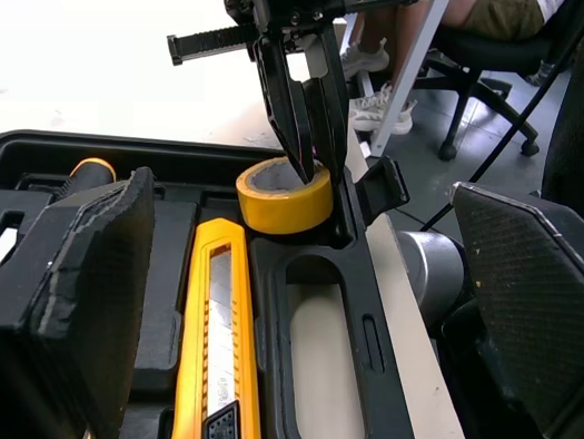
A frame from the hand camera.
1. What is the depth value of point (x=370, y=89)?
The camera is 1.384 meters from point (x=370, y=89).
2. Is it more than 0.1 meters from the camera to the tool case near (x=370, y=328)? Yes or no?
yes
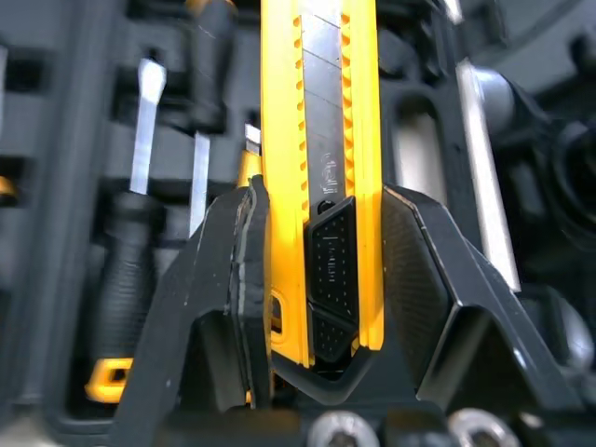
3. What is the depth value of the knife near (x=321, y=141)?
The camera is 0.094 meters from the knife near (x=321, y=141).
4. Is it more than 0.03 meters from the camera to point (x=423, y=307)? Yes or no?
yes
